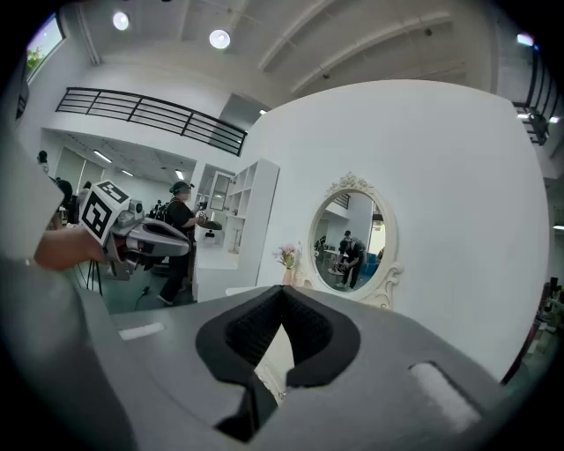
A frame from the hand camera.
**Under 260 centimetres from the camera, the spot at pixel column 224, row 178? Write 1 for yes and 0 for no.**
1

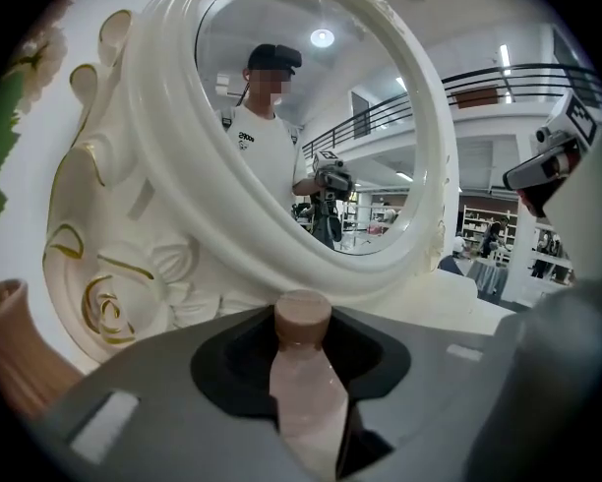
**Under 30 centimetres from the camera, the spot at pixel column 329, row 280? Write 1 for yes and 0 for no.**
1

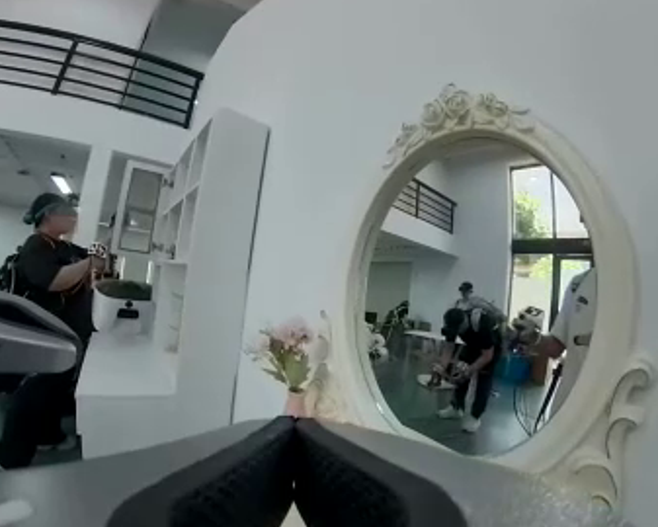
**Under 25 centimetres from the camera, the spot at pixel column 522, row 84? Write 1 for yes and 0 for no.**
0

